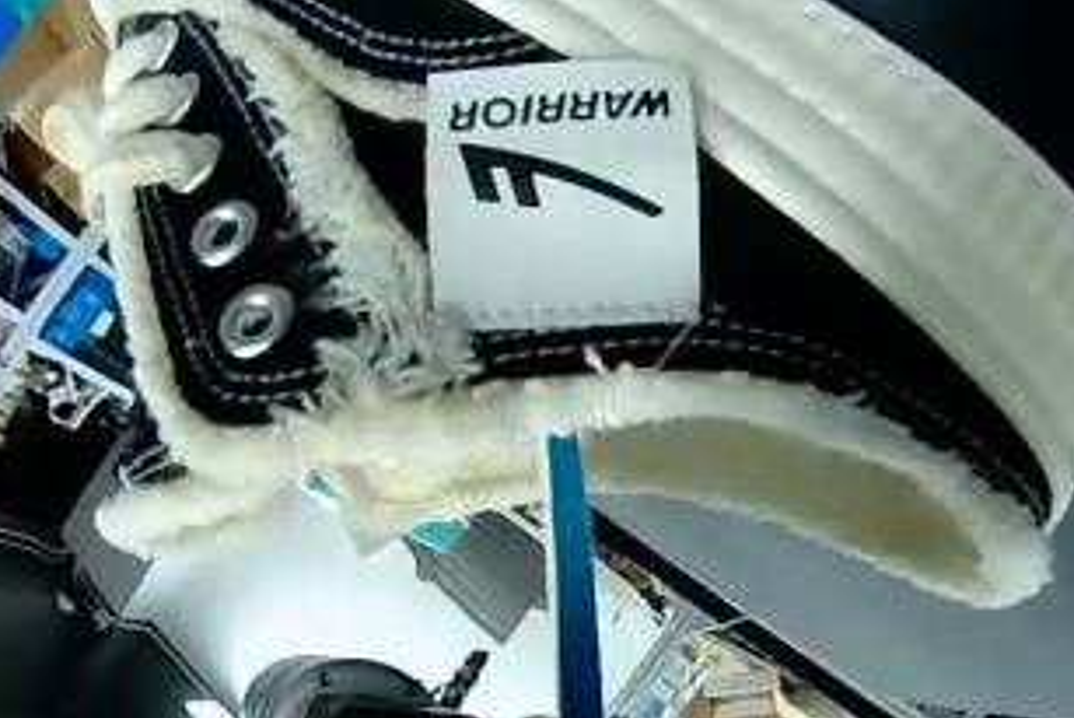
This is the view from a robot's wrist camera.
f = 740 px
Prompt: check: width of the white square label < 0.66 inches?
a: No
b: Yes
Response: a

